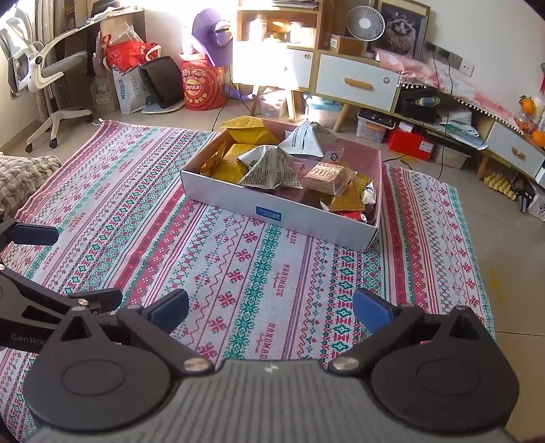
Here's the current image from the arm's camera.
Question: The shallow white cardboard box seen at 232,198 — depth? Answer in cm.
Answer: 30.8 centimetres

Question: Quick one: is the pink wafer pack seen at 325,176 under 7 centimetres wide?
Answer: yes

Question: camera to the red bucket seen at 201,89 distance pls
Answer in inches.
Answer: 47.5 inches

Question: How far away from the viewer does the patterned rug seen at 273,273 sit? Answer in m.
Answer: 0.270 metres

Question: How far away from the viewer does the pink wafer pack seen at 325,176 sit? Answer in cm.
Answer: 28.6 centimetres

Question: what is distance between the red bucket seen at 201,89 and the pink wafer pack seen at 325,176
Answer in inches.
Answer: 49.3 inches

